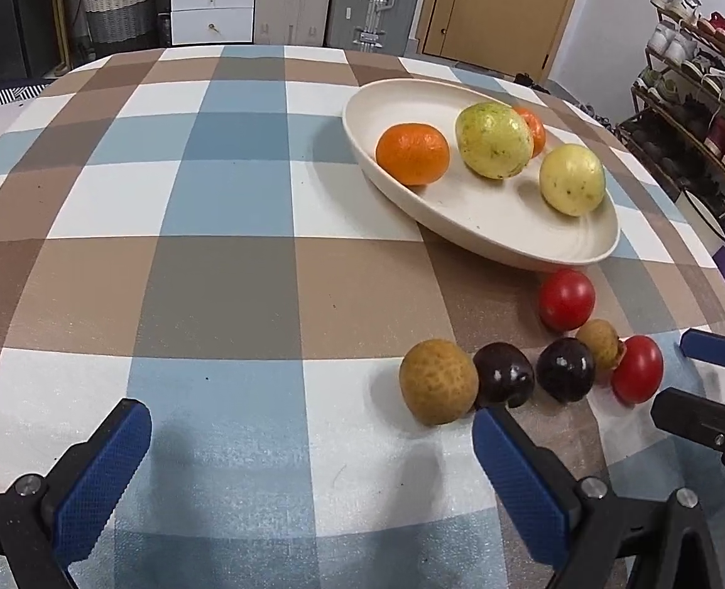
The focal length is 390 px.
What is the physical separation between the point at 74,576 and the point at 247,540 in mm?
72

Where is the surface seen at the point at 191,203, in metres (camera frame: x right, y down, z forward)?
(-0.099, -0.054, 0.208)

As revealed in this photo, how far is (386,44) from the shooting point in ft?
5.047

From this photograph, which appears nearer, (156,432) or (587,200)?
(156,432)

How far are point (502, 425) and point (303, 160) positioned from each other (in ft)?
0.708

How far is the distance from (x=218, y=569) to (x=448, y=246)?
8.03 inches

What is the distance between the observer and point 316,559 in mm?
115

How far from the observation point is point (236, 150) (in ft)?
0.814

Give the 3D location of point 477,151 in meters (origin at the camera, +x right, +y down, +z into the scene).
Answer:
(0.085, -0.101, 0.255)

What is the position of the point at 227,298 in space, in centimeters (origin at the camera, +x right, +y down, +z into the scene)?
(-6.4, 0.2, 17.4)

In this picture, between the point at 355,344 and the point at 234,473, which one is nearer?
the point at 234,473

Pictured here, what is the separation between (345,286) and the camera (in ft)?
0.638

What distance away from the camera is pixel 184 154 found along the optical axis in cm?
23.6

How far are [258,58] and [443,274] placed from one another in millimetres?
338

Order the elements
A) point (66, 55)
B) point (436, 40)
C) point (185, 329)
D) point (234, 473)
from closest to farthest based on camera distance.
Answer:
point (234, 473)
point (185, 329)
point (66, 55)
point (436, 40)

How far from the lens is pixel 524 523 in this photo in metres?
0.078

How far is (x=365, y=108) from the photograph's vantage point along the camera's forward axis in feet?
0.916

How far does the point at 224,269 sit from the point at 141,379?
0.070 meters

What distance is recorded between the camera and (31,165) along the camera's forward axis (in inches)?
7.93

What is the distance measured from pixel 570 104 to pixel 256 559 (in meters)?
0.706

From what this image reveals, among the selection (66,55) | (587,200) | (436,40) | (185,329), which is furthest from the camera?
(436,40)

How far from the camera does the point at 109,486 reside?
73mm

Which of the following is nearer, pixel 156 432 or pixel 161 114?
pixel 156 432
